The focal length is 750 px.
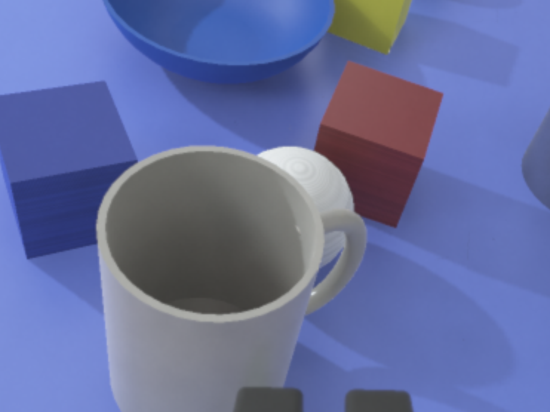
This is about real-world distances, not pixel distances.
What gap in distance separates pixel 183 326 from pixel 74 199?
139 mm

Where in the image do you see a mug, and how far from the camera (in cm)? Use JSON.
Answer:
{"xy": [209, 263], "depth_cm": 36.3}

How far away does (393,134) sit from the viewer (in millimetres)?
405

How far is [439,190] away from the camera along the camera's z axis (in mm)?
464

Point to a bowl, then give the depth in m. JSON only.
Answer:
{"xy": [215, 2], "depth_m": 0.547}

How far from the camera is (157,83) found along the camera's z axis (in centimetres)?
49.2

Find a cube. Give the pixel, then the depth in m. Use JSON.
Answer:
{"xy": [378, 138], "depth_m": 0.401}

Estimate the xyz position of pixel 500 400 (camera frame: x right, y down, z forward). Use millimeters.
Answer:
(115, 100, 372)

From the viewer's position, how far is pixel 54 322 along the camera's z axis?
370 millimetres

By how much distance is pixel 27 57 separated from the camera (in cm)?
49.1

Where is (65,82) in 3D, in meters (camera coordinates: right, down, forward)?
(-0.128, -0.075, 0.481)

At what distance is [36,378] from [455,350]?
0.209 metres

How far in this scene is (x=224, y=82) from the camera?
1.541 ft

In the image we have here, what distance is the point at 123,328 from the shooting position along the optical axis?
0.281 m

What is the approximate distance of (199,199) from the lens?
32.7 cm
